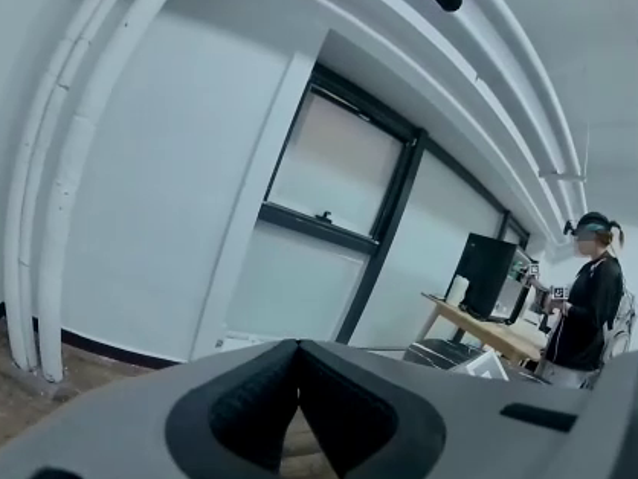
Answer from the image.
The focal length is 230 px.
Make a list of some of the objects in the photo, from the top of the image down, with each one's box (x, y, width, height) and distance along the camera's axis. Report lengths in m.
black monitor: [455, 233, 73, 89]; 1.172 m
white cylindrical object: [447, 276, 22, 31]; 1.205 m

